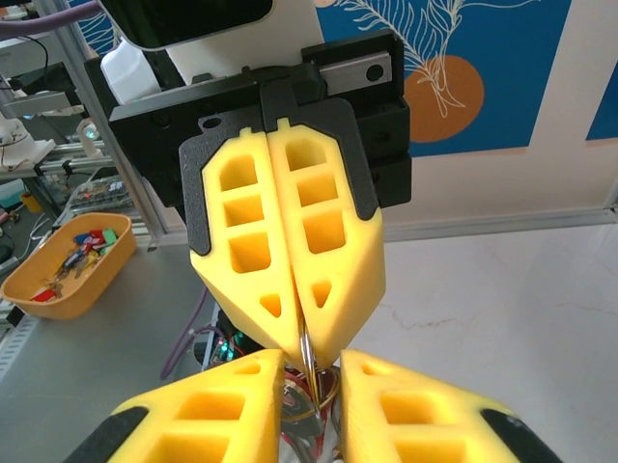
The depth of the orange tray at (27,286) is 73cm.
Ranking the spot at (103,202) and the spot at (45,77) by depth, the farther comes out as the spot at (103,202).
Comparing the spot at (574,184) with the spot at (504,21), the nearer to the camera is the spot at (504,21).
The spot at (418,288) is at a depth of 67cm.
From the viewpoint of this photo, the spot at (45,337) is 67cm away.
Along the camera's viewing axis, the spot at (511,136) is 73cm out.
A straight line from the orange tray at (27,286) to the spot at (45,337) would be 12cm long.
The real-world distance between the spot at (574,184) and the spot at (504,21) is approximately 41cm.
